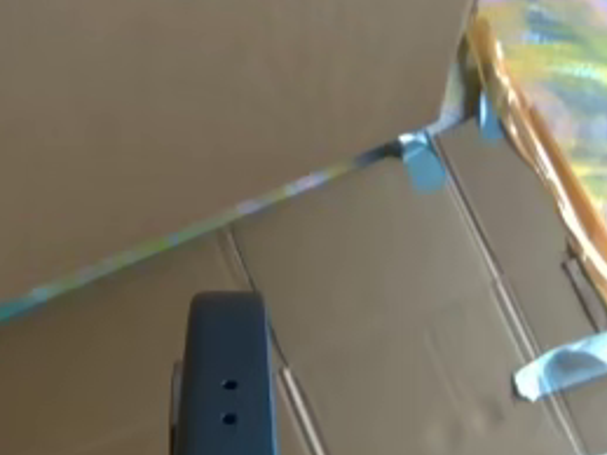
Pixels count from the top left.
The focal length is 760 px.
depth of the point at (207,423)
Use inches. It's roughly 3.4 in from the lens.
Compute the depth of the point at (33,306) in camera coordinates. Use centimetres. Looks like 103.6 cm.
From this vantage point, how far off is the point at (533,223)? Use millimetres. 1043 mm.
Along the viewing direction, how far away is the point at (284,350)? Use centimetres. I'd estimate 101.1 cm.
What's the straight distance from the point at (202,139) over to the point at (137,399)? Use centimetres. Around 43.8 cm, point to point.
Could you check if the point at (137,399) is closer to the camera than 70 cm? no
